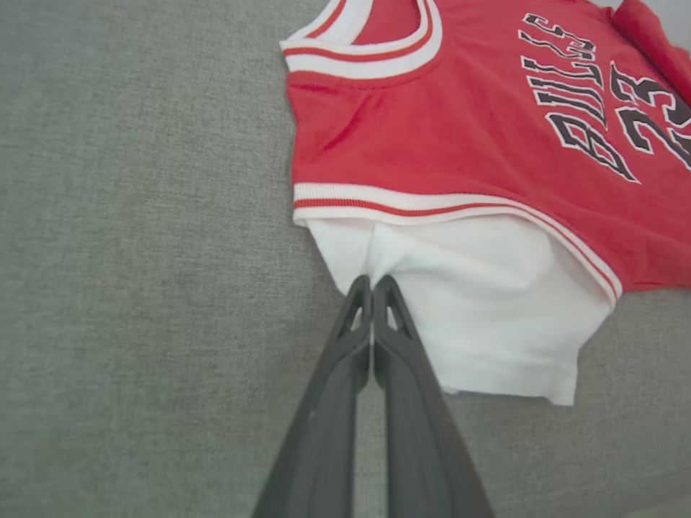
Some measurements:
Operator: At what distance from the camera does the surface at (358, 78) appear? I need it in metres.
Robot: 0.156 m
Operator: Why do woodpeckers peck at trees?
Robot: They peck to find insects, carve out nest holes and communicate with other woodpeckers.
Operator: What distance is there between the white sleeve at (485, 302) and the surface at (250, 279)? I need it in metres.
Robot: 0.088 m
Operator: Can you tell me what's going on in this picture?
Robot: A dark two-fingered gripper is at the white sleeve of a red sports-style shirt that lies on a plain surface.
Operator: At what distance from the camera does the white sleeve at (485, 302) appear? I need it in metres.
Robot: 0.134 m
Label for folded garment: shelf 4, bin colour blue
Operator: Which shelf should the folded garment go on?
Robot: Shelf 4
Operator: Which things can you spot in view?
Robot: A red and white shirt and gripper fingers
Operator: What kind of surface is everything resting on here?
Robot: It's a plain grey-green surface that looks like woven fabric.
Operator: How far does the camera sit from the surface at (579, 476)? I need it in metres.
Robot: 0.149 m
